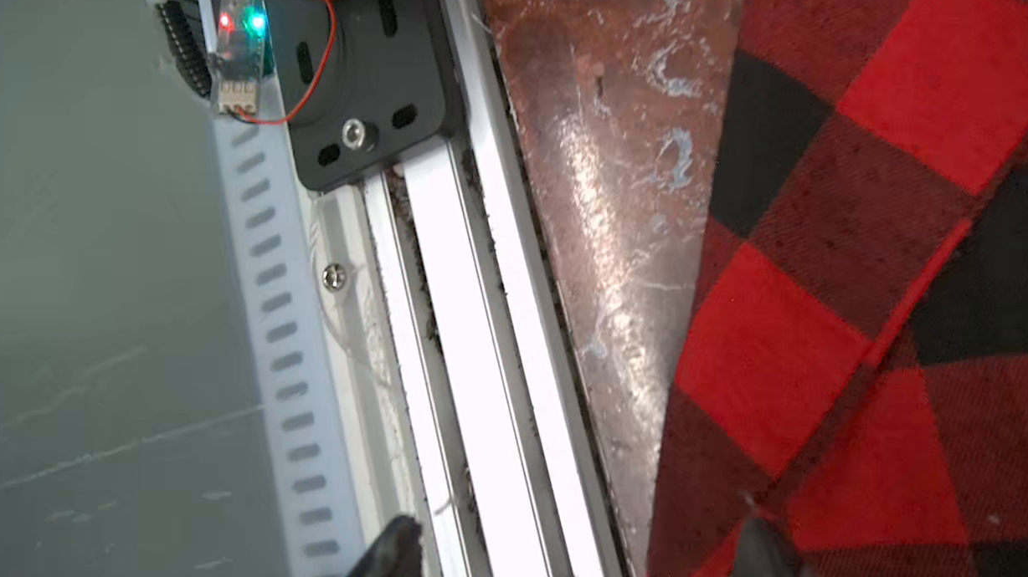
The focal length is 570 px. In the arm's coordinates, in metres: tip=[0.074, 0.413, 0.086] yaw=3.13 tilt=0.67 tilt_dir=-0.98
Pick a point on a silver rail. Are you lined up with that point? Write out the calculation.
Silver rail: pixel (460, 323)
Where the gripper would land, going straight down: (657, 440)
Error right in the picture ≈ -0.071 m
Error up in the picture ≈ 0.025 m
Picture right, in the arm's axes = (cos(yaw), sin(yaw)) = (cos(3.13), sin(3.13)) = (-1.000, 0.012)
Picture up, in the arm's axes = (-sin(yaw), cos(yaw)) = (-0.012, -1.000)
Move = error right * picture right + error up * picture up = -0.071 * (-1.000, 0.012) + 0.025 * (-0.012, -1.000) = (0.071, -0.026) m
New position = tip + move = (0.074, 0.413) + (0.071, -0.026) = (0.145, 0.387) m
Length of the move = sqrt(0.071^2 + (-0.026)^2) = 0.076 m
Lined up (within 0.02 m)? 0.076 >= 0.02, so no
